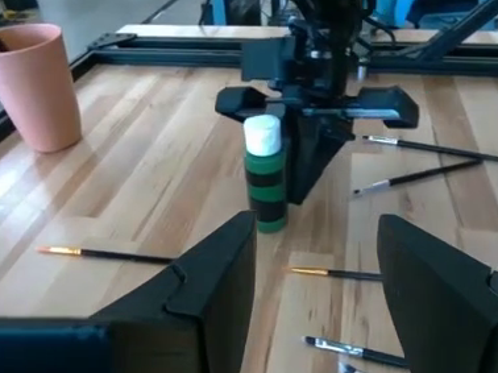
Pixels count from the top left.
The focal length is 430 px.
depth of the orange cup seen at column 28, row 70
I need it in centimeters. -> About 41.0 cm from the camera.
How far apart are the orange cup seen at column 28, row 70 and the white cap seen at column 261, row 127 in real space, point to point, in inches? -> Best guess: 10.2 in.
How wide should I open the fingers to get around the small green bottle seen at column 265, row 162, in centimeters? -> It measures about 2.9 cm.
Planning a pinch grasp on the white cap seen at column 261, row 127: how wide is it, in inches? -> Something like 1.0 in.
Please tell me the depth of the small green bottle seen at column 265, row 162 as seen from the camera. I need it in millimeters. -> Somewhere near 321 mm.
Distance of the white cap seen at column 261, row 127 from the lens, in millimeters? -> 311 mm from the camera.
